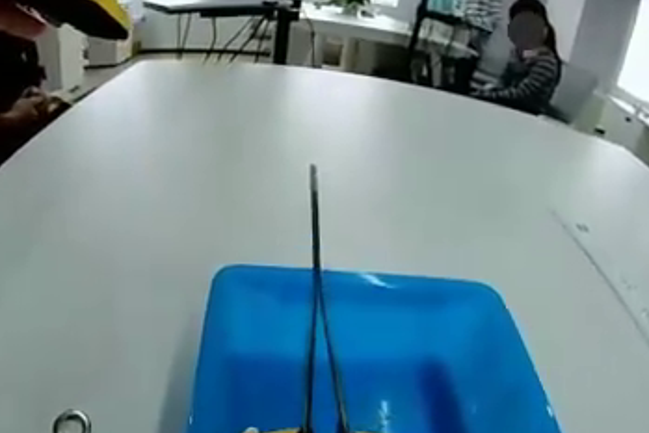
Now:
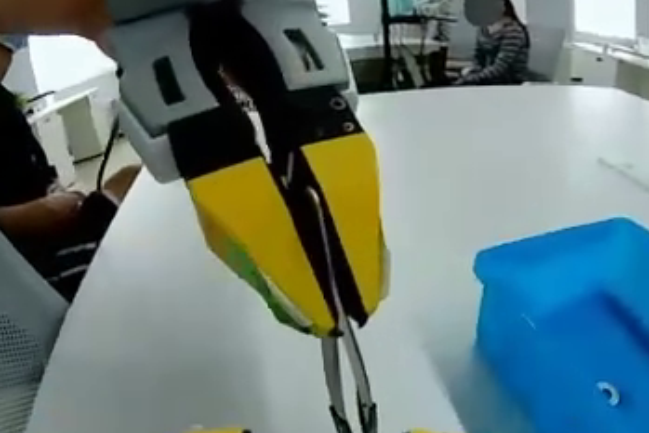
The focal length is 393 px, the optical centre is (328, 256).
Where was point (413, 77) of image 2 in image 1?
[433, 75]
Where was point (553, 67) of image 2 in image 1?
[576, 110]
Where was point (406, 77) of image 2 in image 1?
[429, 73]
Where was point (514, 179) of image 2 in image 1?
[428, 199]
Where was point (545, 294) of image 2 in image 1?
[335, 342]
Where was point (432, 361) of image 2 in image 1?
[175, 365]
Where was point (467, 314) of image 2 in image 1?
hidden
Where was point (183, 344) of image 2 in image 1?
[6, 269]
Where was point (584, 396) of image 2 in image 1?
out of view
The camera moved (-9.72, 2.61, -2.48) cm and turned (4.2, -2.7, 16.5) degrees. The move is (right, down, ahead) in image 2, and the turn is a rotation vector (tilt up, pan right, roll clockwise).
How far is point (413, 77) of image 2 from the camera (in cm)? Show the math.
In image 1: (433, 75)
Lens distortion: too large to triangulate
Depth: about 213.5 cm
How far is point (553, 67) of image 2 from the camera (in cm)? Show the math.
In image 1: (576, 110)
Lens distortion: too large to triangulate
Depth: about 179.1 cm
